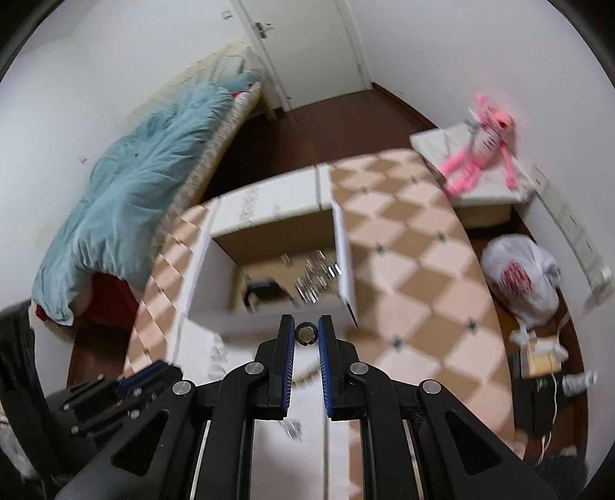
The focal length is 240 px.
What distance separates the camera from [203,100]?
3.635ft

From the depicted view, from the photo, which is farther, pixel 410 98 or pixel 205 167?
pixel 410 98

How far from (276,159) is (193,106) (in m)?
0.677

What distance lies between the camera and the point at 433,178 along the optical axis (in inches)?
13.00

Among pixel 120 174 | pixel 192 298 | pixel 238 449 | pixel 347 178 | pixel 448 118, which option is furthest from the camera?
pixel 120 174

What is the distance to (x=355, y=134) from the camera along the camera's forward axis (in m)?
1.382

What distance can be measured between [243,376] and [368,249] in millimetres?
249

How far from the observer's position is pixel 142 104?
5.400 feet

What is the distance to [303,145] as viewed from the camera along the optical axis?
4.892 ft

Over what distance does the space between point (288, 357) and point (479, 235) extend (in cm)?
85.8

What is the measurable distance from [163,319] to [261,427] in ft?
0.832

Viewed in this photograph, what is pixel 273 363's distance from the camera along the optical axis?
83 millimetres

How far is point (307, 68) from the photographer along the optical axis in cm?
171.3

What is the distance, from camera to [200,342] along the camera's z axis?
0.295 meters

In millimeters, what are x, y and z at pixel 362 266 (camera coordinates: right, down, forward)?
(69, 7, 283)

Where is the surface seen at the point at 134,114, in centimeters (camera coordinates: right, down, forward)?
(-188.7, -161.2, 170.7)

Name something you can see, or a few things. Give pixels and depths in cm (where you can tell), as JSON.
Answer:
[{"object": "checkered brown cloth", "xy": [403, 277], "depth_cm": 25.6}, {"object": "pink plush toy", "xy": [480, 154], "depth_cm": 57.0}, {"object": "white plastic bag", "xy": [519, 280]}]

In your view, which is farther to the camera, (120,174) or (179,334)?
(120,174)
